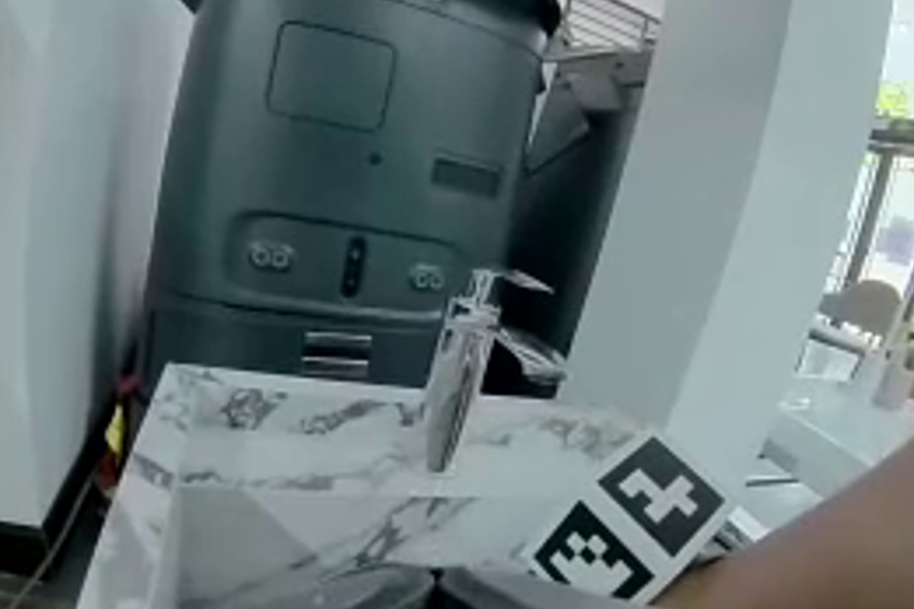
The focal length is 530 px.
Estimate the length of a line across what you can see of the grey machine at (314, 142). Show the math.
Actual size ≈ 52.1 cm
Opposite edges: (171, 126), (526, 167)
Apparent size = √((526 − 171)² + (167 − 126)²) = 357 px
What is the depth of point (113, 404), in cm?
103.9
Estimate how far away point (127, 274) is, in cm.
104.3
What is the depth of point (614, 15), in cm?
508.3
